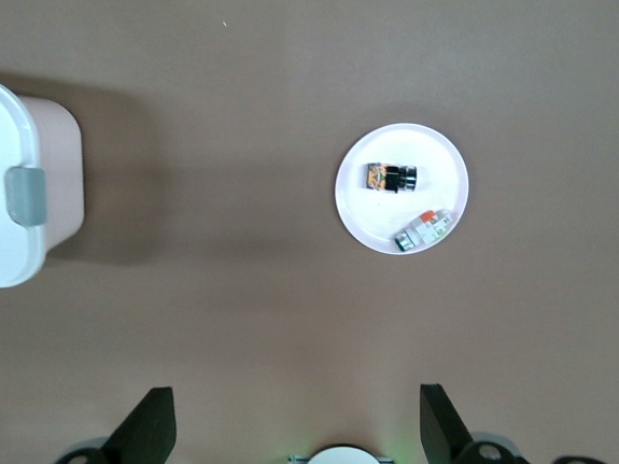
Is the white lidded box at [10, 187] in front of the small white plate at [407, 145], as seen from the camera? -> Yep
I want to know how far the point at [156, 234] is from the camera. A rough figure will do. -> 0.63 meters
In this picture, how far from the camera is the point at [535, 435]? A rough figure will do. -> 0.70 meters
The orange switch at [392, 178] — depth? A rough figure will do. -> 0.56 meters
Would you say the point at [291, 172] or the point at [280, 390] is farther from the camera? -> The point at [280, 390]
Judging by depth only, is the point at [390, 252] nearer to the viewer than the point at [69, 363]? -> Yep
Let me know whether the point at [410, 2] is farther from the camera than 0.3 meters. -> Yep
